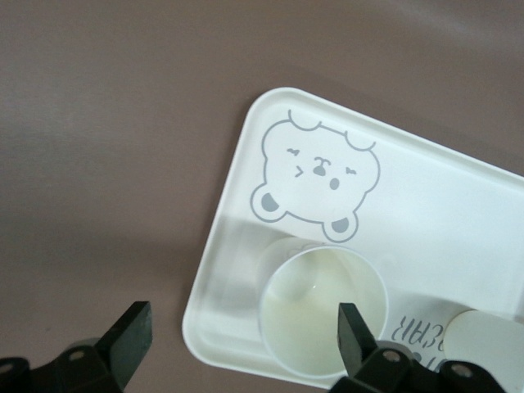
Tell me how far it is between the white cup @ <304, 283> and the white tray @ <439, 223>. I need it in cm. 13.1 cm.
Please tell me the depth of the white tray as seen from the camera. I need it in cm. 27.5 cm.
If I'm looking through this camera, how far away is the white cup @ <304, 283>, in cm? 25.4 cm.
